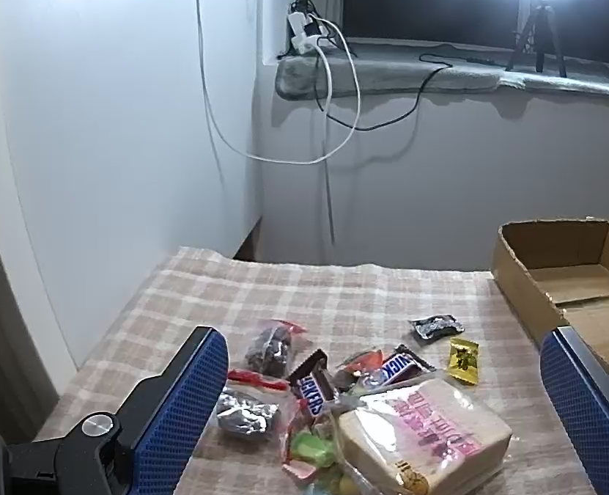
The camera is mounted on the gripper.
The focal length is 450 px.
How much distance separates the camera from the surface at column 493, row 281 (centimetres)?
46.9 cm
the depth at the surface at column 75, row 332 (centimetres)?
37.7 cm
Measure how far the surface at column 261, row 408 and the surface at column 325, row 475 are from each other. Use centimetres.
6.3 cm
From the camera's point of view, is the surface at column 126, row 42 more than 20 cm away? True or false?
True
